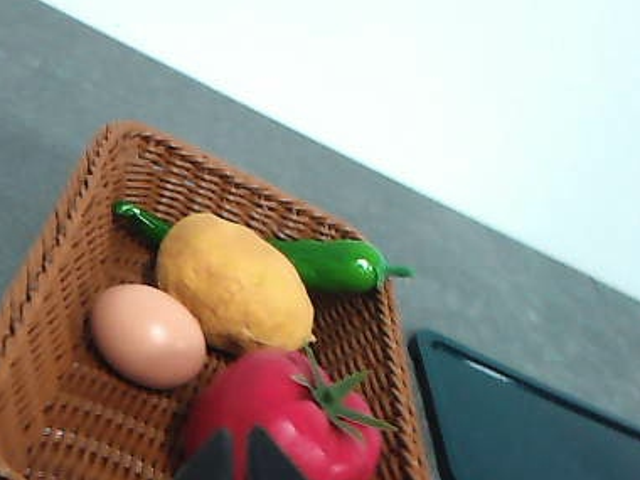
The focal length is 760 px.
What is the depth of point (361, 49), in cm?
73.4
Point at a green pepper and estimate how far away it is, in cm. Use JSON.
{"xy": [330, 265], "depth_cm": 44.7}
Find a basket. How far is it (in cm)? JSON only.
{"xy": [56, 450], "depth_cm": 32.1}
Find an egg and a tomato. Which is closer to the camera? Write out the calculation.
Egg: at (147, 334), depth ~ 34.8 cm
Tomato: at (278, 391), depth ~ 30.4 cm
Comparison: 30.4 < 34.8
Closer to the camera: tomato
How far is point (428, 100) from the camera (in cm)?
76.3
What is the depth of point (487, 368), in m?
0.579
